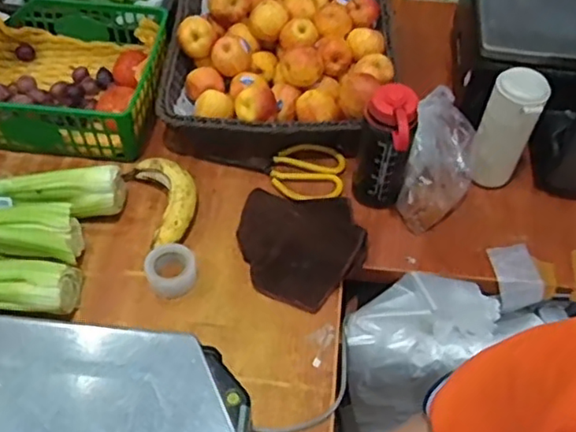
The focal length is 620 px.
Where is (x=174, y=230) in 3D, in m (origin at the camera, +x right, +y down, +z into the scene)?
(-0.141, 0.018, 0.773)

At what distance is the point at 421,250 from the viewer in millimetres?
808

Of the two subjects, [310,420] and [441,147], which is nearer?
[310,420]

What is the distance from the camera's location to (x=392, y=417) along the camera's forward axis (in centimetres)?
86.7

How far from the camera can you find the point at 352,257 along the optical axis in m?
0.748

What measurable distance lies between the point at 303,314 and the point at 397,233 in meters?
0.178

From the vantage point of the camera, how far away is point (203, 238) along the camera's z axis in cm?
81.4

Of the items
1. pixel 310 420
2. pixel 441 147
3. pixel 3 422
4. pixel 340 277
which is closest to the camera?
pixel 3 422

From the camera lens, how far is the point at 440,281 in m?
0.780

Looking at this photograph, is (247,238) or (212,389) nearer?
(212,389)

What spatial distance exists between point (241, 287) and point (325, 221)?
133mm

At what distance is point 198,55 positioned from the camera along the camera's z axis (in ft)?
2.991

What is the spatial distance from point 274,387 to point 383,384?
16.1 cm

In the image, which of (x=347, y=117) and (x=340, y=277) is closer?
(x=340, y=277)

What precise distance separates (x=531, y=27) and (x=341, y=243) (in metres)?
0.444

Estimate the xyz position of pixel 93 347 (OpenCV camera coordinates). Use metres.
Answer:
(-0.170, 0.115, 0.545)

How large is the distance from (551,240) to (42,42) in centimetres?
83.0

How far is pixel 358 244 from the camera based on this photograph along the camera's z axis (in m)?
0.755

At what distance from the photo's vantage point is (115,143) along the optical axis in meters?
0.851

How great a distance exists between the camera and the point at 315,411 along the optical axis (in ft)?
2.203

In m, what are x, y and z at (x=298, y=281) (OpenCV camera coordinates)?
(0.012, 0.079, 0.755)

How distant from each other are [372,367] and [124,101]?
1.637ft

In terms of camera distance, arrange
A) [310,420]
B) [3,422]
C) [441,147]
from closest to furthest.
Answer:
[3,422] < [310,420] < [441,147]
